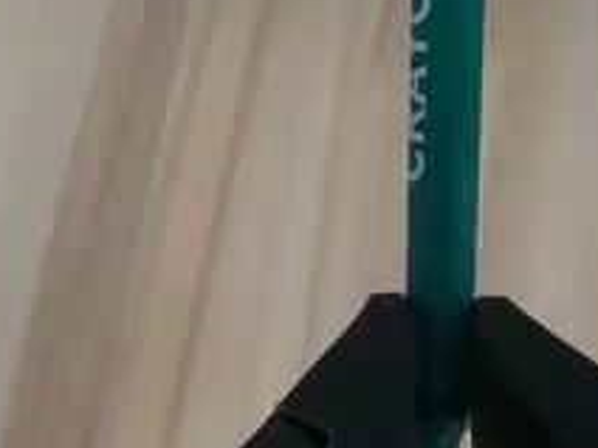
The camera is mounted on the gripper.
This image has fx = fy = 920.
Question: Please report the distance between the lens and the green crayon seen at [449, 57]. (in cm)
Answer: 9.5 centimeters from the camera.

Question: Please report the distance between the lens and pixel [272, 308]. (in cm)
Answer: 30.8 centimeters from the camera.

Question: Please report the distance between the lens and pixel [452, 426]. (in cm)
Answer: 10.6 centimeters from the camera.

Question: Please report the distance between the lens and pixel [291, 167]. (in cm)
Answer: 31.3 centimeters from the camera.

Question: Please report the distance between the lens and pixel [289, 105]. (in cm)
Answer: 31.4 centimeters from the camera.

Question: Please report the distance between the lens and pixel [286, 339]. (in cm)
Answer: 30.8 centimeters from the camera.

